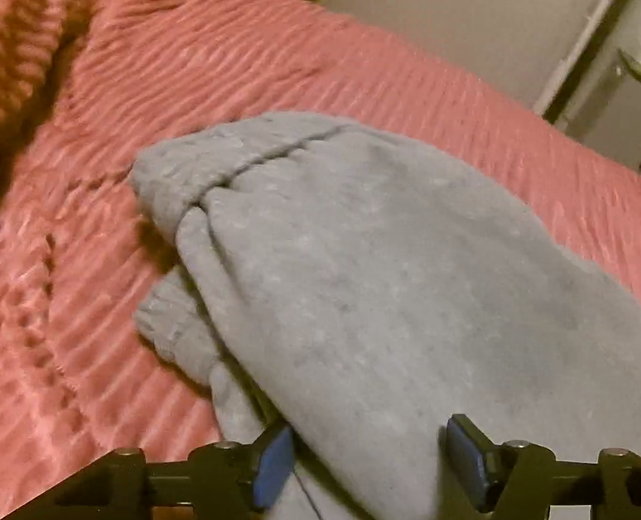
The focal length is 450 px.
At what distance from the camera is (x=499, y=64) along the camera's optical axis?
1522 millimetres

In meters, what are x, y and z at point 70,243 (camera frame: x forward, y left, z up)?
(0.221, 0.136, 0.013)

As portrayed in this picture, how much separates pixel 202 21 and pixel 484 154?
0.30 metres

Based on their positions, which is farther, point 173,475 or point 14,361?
point 14,361

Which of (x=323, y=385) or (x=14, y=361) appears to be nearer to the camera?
(x=323, y=385)

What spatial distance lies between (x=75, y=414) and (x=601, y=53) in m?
1.54

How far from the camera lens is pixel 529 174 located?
1.121ft

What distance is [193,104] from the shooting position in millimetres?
311

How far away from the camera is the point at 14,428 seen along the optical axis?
15.1cm

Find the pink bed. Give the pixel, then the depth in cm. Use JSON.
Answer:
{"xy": [38, 339], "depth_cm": 18.2}

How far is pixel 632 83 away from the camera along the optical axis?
98.7cm

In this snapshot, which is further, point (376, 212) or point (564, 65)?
point (564, 65)

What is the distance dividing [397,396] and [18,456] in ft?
0.51

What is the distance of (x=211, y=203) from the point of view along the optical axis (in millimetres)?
178

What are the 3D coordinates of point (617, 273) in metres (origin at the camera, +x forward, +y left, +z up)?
(0.293, -0.225, -0.004)

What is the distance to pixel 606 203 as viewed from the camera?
0.36 metres

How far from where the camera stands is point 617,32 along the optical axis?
1175mm

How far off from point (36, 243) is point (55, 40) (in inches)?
6.14
